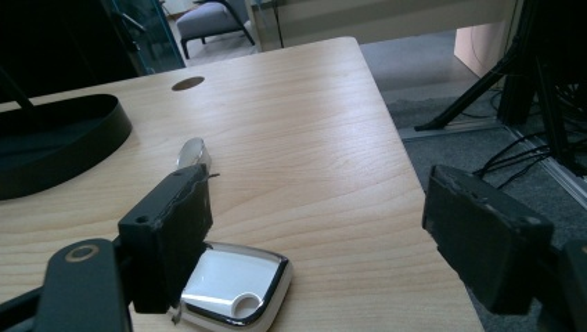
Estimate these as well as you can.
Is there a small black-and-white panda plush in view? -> no
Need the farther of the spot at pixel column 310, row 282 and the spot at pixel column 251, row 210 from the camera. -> the spot at pixel column 251, row 210
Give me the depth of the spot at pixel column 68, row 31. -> roughly 1218 millimetres
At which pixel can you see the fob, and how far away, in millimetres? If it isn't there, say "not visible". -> column 236, row 287, 141 millimetres
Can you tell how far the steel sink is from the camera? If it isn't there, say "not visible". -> not visible
